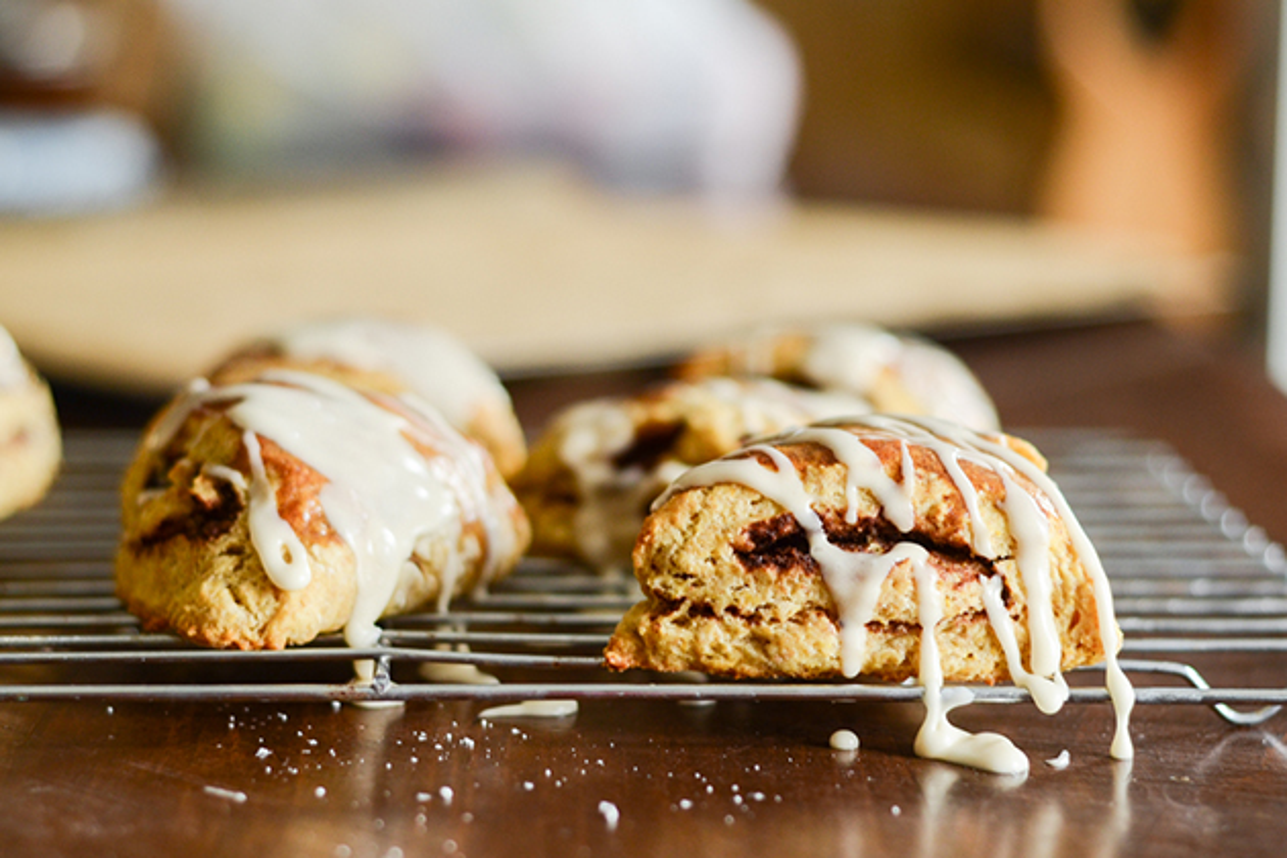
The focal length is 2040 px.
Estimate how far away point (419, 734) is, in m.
0.37
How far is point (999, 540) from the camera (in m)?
0.37
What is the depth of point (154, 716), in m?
0.38
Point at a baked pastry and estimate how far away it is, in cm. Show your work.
Location: (871, 566)
Endpoints: (634, 562), (1100, 566)
Size in the image = √((1100 − 634)² + (566 − 562)²) = 466 px
True size ≈ 8.5 cm
Distance = focal length × true size ÷ size in the image = 2040 × 8.5 ÷ 466 = 37.2 cm
